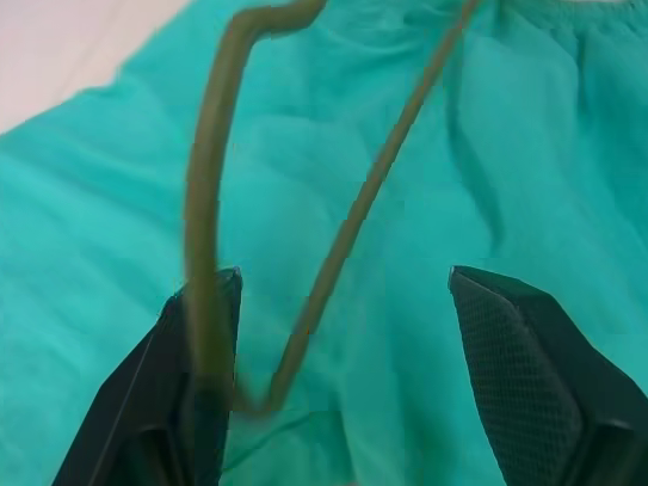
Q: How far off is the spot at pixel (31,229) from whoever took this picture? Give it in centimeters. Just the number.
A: 21.1
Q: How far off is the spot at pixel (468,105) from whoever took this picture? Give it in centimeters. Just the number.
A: 19.5
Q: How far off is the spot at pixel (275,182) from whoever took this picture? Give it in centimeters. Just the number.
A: 20.1
